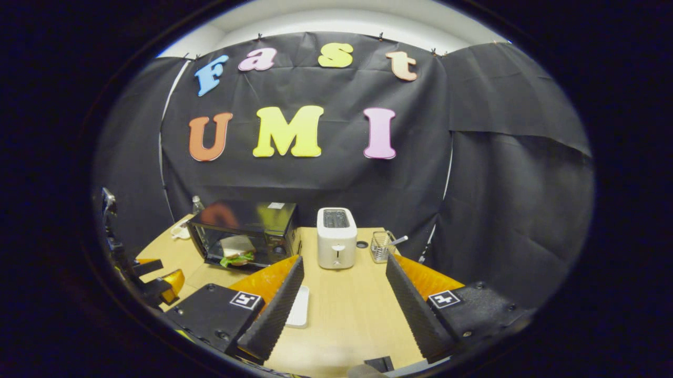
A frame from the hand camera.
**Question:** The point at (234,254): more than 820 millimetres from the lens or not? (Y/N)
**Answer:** N

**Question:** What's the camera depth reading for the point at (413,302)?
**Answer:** 71 millimetres

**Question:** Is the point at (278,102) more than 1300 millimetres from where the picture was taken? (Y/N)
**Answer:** N

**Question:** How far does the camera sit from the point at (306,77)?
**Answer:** 681 millimetres

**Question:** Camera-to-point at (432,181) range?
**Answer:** 862 millimetres

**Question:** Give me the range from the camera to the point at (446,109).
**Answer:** 713 millimetres

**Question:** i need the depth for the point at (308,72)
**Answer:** 670 millimetres

